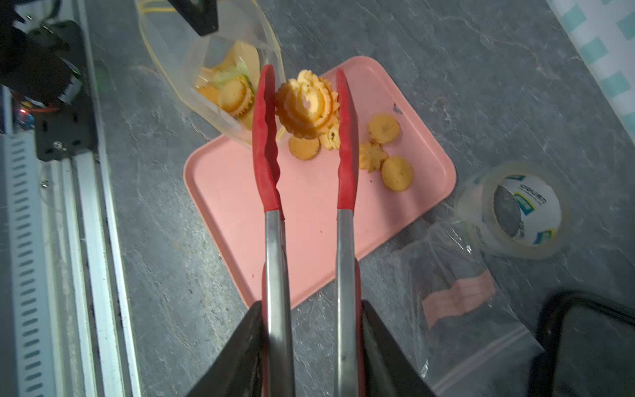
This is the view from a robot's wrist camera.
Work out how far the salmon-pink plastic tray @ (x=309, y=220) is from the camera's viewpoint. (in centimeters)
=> 28 centimeters
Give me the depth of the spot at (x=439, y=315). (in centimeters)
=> 26 centimeters
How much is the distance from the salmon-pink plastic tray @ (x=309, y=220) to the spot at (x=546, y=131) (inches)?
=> 14 inches
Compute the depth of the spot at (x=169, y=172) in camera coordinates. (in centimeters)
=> 30 centimeters
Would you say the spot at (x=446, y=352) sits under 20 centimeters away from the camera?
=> nope
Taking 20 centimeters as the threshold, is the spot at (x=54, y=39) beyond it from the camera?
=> yep
